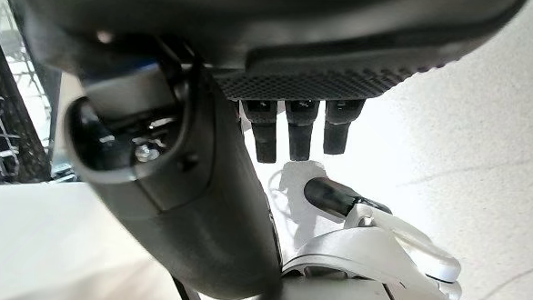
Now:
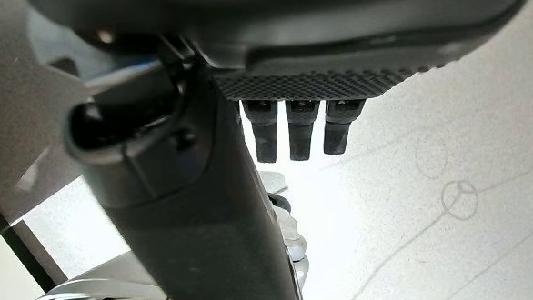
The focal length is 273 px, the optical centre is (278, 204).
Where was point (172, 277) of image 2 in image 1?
on the gripper
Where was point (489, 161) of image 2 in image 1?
out of view
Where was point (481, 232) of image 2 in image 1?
out of view
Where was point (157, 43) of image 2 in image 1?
on the gripper
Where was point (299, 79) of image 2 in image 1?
on the gripper
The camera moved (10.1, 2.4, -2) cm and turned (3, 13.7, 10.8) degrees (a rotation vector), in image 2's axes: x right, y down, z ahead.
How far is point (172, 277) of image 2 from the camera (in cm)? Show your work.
Match in image 1: it moves with the camera, so can't triangulate
Estimated depth: about 6.4 cm
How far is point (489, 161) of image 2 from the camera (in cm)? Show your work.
Match in image 1: out of view, so can't triangulate
Estimated depth: about 64.6 cm
